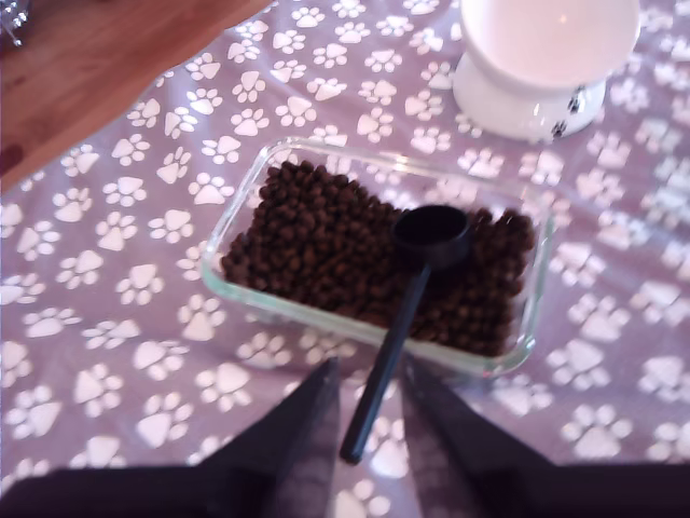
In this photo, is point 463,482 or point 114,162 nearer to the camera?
point 463,482

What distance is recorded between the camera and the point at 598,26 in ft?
1.23

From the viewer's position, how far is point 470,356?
239 mm

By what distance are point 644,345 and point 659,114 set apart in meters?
0.20

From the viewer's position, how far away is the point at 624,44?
0.35 meters

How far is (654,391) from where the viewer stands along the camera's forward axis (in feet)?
0.92

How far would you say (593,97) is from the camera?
0.38 metres

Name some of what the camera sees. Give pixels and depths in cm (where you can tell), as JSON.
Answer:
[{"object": "spoon", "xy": [401, 313]}, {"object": "soft mauve cloth", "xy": [129, 270], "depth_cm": 35.1}]

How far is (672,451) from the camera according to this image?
262mm

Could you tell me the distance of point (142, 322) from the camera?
0.33m

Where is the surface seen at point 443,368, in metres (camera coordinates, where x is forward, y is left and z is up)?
(0.281, -0.053, -0.060)

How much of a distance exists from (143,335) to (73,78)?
11.66 inches

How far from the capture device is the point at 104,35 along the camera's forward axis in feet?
1.64

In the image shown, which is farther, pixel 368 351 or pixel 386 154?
pixel 386 154

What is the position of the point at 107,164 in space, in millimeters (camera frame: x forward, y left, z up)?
(403, 201, 83)

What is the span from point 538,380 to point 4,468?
32.2cm

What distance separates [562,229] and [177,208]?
0.28m

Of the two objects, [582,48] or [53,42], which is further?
[53,42]
